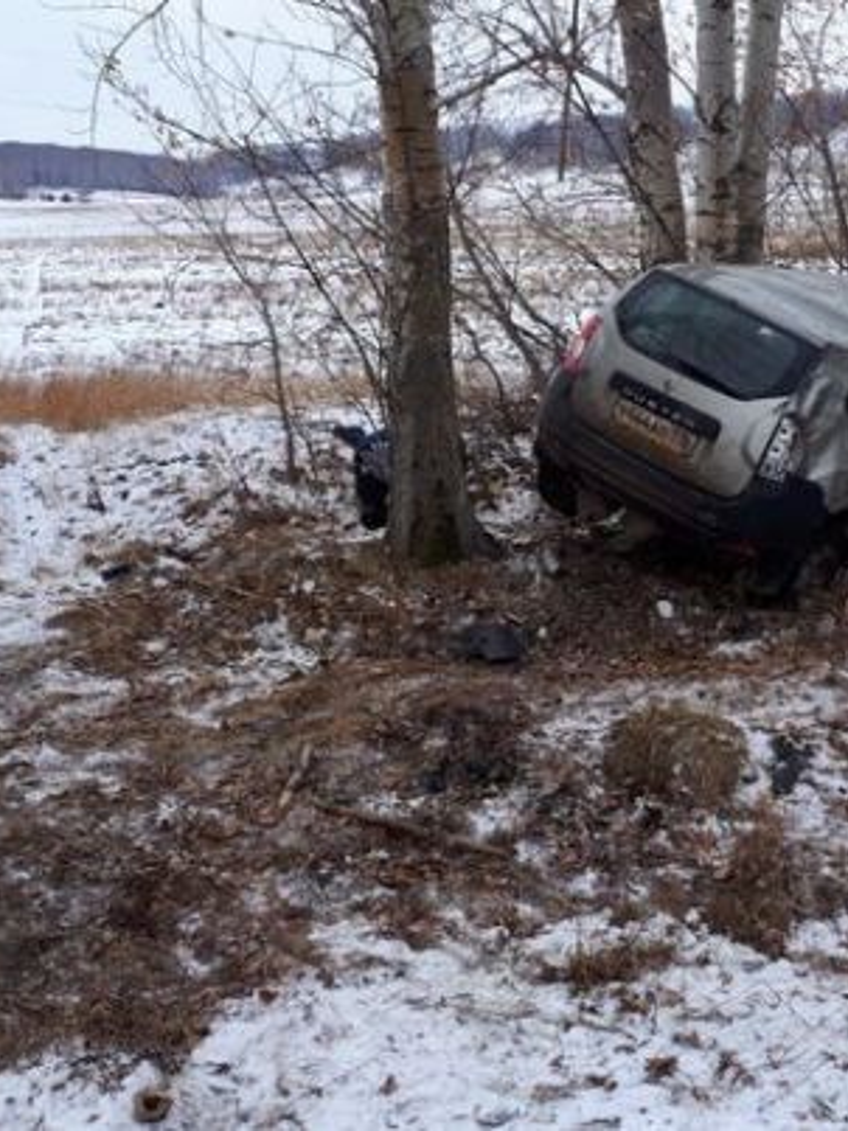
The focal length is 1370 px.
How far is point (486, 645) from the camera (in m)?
7.14
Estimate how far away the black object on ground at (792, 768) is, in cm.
566.8
